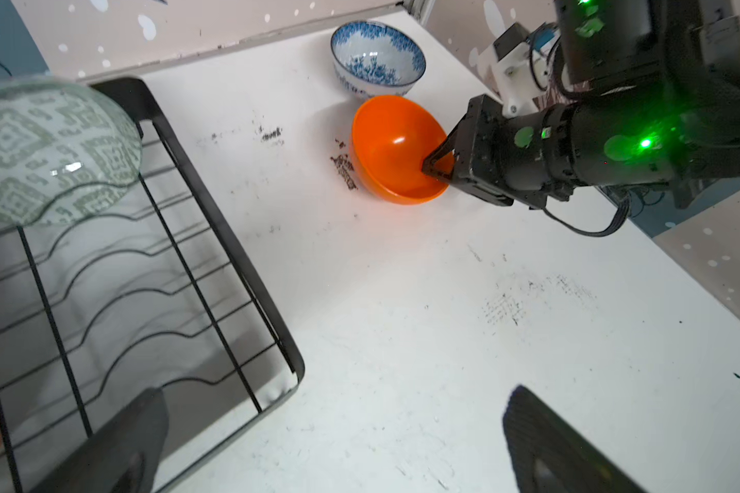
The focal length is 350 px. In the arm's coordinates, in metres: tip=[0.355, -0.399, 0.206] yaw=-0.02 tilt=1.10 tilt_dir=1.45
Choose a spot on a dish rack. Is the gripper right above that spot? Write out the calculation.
Dish rack: pixel (123, 302)
Where the gripper would land: (280, 443)
Gap right in the picture: about -0.132 m
Gap up in the picture: about 0.086 m
Picture right, in the arm's axes = (cos(yaw), sin(yaw)) = (cos(-0.02), sin(-0.02)) = (1.000, -0.020)
Picture up, in the arm's axes = (-sin(yaw), cos(yaw)) = (0.020, 1.000)
Move = gap right * picture right + gap up * picture up = -0.132 * (1.000, -0.020) + 0.086 * (0.020, 1.000) = (-0.130, 0.089) m
Goal = tip + move = (0.355, -0.399) + (-0.130, 0.089) = (0.225, -0.310) m
Length of the move = sqrt((-0.130)^2 + 0.089^2) = 0.158 m
Lined up (within 0.02 m)? 0.158 >= 0.02, so no
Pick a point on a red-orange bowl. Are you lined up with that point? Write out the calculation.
Red-orange bowl: pixel (398, 132)
Where the gripper would land: (280, 443)
Gap right in the picture: about 0.104 m
Gap up in the picture: about 0.273 m
Picture right, in the arm's axes = (cos(yaw), sin(yaw)) = (cos(-0.02), sin(-0.02)) = (1.000, -0.020)
Picture up, in the arm's axes = (-sin(yaw), cos(yaw)) = (0.020, 1.000)
Move = gap right * picture right + gap up * picture up = 0.104 * (1.000, -0.020) + 0.273 * (0.020, 1.000) = (0.109, 0.271) m
Goal = tip + move = (0.355, -0.399) + (0.109, 0.271) = (0.464, -0.128) m
Length of the move = sqrt(0.109^2 + 0.271^2) = 0.292 m
Lined up (within 0.02 m)? 0.292 >= 0.02, so no
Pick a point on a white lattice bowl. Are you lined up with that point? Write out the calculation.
White lattice bowl: pixel (381, 64)
Where the gripper would land: (280, 443)
Gap right in the picture: about 0.098 m
Gap up in the picture: about 0.406 m
Picture right, in the arm's axes = (cos(yaw), sin(yaw)) = (cos(-0.02), sin(-0.02)) = (1.000, -0.020)
Picture up, in the arm's axes = (-sin(yaw), cos(yaw)) = (0.020, 1.000)
Move = gap right * picture right + gap up * picture up = 0.098 * (1.000, -0.020) + 0.406 * (0.020, 1.000) = (0.106, 0.404) m
Goal = tip + move = (0.355, -0.399) + (0.106, 0.404) = (0.461, 0.005) m
Length of the move = sqrt(0.106^2 + 0.404^2) = 0.418 m
Lined up (within 0.02 m)? 0.418 >= 0.02, so no
